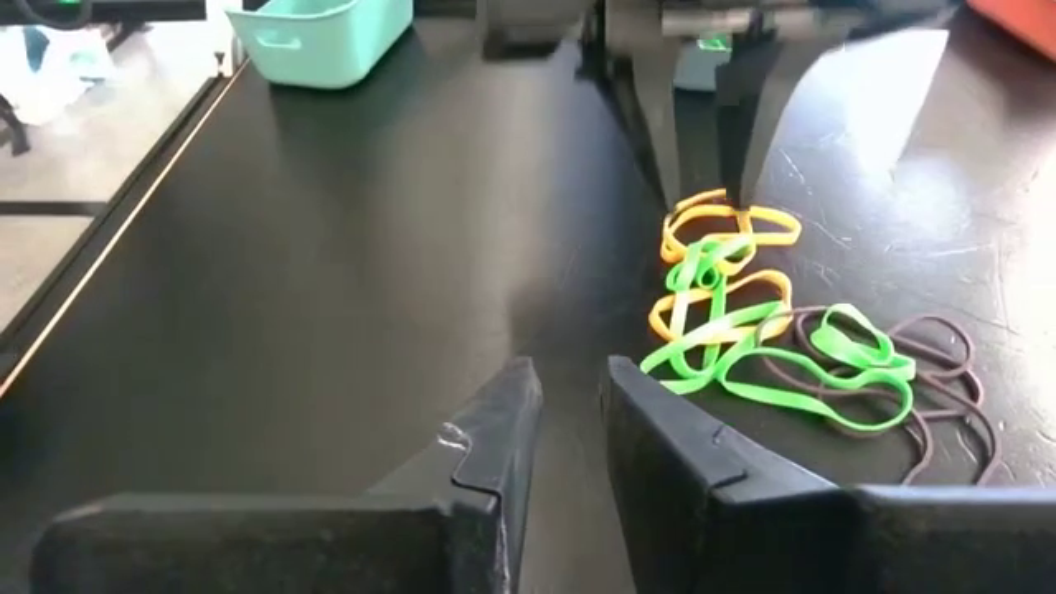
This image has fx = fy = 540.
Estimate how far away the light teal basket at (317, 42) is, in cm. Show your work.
Actual span ≈ 10.9 cm
Edge pixels: (243, 44), (391, 44)
Apparent span = 391 - 243 = 148 px
Depth = focal length * actual span / apparent span = 540 * 10.9 / 148 = 39.8 cm
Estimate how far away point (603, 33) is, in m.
0.204
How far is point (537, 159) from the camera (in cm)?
34.4
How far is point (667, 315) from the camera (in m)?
0.258
